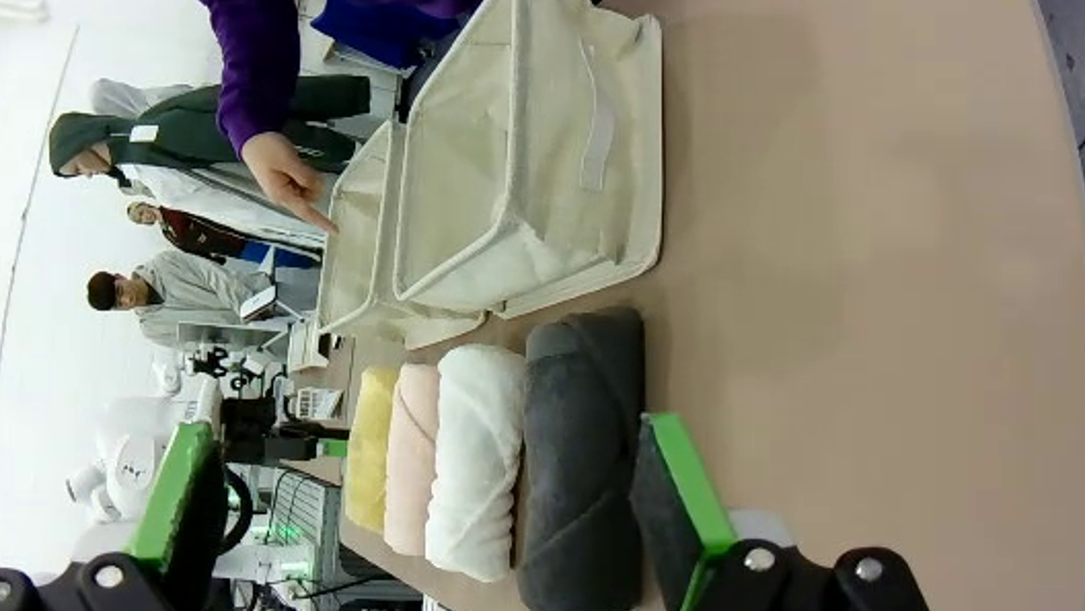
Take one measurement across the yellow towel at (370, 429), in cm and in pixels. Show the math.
Actual span ≈ 21.3 cm
Edges: (361, 525), (376, 368)
Span in pixels = √((376 - 361)² + (525 - 368)²) = 158 px
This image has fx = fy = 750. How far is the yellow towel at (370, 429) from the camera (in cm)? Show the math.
Depth = focal length × actual span / span in pixels = 750 × 21.3 / 158 = 101.1 cm
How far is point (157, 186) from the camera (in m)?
2.103
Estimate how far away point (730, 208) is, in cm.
47.1
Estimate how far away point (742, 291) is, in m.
0.446
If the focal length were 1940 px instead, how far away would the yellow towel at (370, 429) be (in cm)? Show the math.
Depth = focal length × actual span / span in pixels = 1940 × 21.3 / 158 = 261.5 cm
